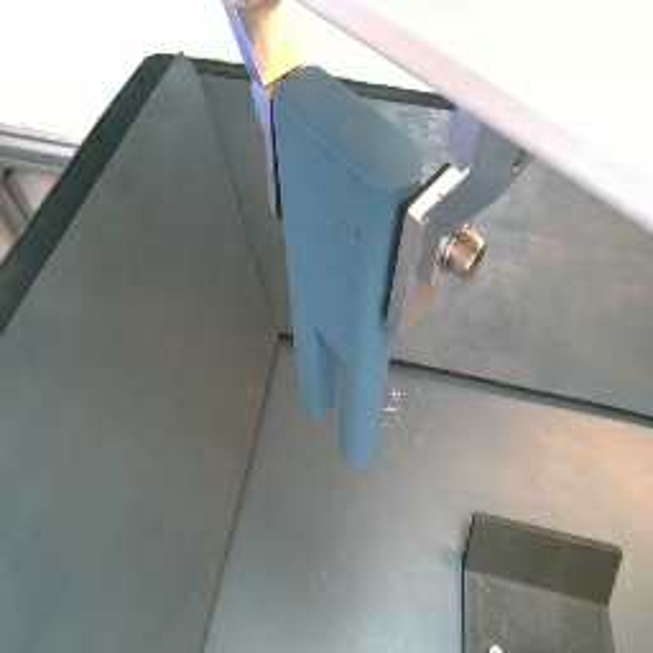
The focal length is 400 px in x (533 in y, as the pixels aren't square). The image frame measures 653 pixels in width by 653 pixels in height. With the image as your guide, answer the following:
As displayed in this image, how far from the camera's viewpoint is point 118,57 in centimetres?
53.3

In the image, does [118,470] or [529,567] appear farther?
[529,567]

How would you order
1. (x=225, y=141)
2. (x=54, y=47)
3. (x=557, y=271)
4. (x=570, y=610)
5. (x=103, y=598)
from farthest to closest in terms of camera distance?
(x=54, y=47), (x=225, y=141), (x=557, y=271), (x=570, y=610), (x=103, y=598)

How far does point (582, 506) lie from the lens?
374 mm

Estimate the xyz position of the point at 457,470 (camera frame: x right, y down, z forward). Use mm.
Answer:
(136, 103, 388)

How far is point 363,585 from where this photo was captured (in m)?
0.342

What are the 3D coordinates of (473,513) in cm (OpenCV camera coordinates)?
(13.0, 11.7, 33.5)

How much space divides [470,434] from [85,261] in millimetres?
366

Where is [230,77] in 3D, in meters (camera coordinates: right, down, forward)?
(-0.091, -0.195, 0.409)

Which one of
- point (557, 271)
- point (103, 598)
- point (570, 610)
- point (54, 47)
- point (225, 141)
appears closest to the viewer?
point (103, 598)

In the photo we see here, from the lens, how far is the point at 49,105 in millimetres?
600

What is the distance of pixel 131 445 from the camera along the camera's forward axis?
0.988ft

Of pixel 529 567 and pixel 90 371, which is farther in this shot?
pixel 529 567

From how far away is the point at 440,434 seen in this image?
1.325ft

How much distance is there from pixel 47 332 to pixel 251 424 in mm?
184

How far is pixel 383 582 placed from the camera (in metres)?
0.343

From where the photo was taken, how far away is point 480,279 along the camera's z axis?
0.408 m

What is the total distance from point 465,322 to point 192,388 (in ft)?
0.905

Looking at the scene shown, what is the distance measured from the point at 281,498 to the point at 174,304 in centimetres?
16.5

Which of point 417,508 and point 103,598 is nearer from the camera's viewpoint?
point 103,598

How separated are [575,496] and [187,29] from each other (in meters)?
0.587

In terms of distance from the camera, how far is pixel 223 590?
0.339 metres

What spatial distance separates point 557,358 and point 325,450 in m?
0.250
